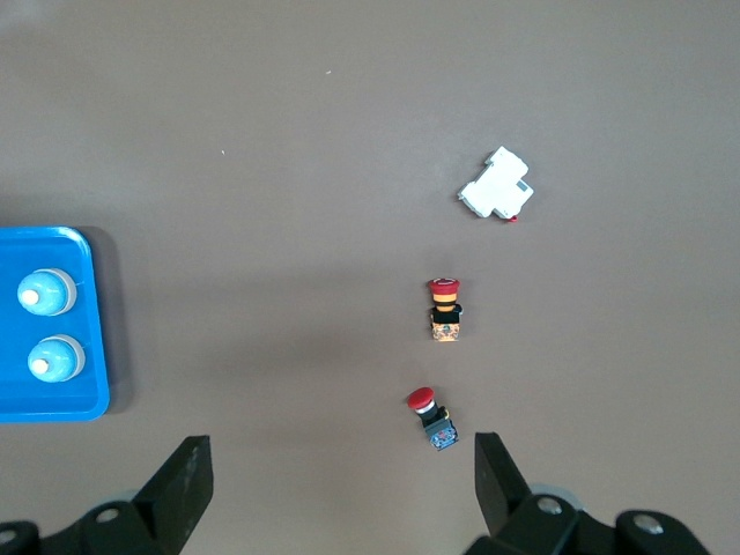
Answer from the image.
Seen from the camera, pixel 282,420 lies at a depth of 62.4 cm.
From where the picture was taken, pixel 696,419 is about 60.1 cm away.
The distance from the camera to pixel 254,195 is 57.9 cm.
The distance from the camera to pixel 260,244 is 58.9 cm.
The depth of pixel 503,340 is 59.5 cm.
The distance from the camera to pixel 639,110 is 54.6 cm.
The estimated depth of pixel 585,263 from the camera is 57.6 cm.
